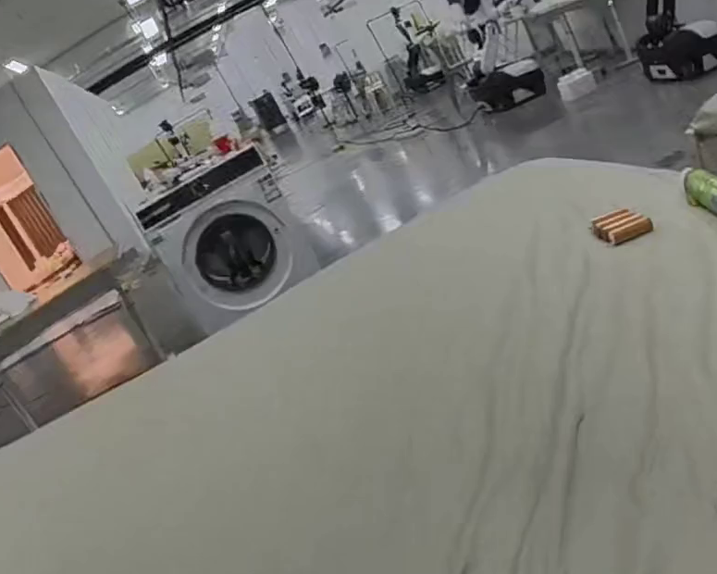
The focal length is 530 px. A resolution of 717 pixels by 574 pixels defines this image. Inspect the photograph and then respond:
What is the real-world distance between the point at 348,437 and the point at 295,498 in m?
0.104

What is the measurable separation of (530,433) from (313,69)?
27.453 feet

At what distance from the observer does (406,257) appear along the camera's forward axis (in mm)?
1060

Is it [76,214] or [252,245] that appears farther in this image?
[76,214]

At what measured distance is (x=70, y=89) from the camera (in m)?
6.742

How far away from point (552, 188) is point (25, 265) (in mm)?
7470

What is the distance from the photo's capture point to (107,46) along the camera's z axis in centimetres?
765.6

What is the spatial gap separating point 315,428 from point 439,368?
178 millimetres

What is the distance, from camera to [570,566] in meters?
0.364

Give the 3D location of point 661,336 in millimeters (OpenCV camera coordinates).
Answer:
(350, 45, 552)

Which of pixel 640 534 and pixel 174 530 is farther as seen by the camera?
pixel 174 530

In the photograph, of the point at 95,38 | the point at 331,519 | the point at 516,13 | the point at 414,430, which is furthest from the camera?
the point at 95,38

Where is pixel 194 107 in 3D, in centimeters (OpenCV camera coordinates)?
(-244.2, -288.9, 778.5)

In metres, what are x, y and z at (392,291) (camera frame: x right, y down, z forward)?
(0.061, 0.007, 0.943)

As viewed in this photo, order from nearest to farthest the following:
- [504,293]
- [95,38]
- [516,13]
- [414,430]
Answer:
[414,430] < [504,293] < [516,13] < [95,38]

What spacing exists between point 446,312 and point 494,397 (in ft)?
0.768

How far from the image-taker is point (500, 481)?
47.3 cm

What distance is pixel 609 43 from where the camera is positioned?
16.778 feet

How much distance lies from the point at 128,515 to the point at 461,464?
0.453m

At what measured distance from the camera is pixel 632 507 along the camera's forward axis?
1.265 ft

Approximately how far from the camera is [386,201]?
3981 mm

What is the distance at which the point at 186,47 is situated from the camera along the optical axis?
24.985 ft
